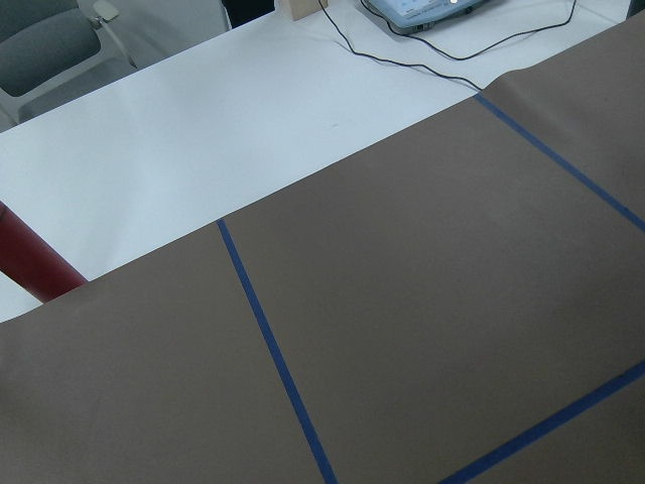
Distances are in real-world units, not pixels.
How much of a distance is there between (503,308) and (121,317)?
42.7 cm

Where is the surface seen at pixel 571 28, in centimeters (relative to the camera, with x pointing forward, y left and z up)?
(88.4, -47.2, 40.9)

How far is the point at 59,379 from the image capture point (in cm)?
51.9

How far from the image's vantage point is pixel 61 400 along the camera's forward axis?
0.502 m

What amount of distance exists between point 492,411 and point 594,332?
0.409 feet

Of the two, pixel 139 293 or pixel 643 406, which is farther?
pixel 139 293

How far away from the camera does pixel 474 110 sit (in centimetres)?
64.7

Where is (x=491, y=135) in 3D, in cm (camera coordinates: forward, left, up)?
(61.2, -22.0, 14.3)

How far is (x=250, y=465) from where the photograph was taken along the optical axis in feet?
1.392

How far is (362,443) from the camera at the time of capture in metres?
0.417

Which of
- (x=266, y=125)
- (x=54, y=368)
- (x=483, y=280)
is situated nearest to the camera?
(x=483, y=280)

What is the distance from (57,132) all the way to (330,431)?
934mm

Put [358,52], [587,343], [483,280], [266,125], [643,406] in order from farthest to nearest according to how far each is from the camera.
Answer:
[358,52] → [266,125] → [483,280] → [587,343] → [643,406]

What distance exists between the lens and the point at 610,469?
0.368m

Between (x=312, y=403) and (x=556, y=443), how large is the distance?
212mm

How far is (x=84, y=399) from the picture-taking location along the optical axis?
1.633ft

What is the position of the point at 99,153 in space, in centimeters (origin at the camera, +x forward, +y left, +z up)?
(94.3, 45.1, 18.3)

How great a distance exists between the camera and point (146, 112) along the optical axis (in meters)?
1.001

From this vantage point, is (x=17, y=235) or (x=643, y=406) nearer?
(x=643, y=406)

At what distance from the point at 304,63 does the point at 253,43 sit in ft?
0.561

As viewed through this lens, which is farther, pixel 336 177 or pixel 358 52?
pixel 358 52

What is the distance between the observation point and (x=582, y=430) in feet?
1.275

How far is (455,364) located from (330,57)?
75.1cm
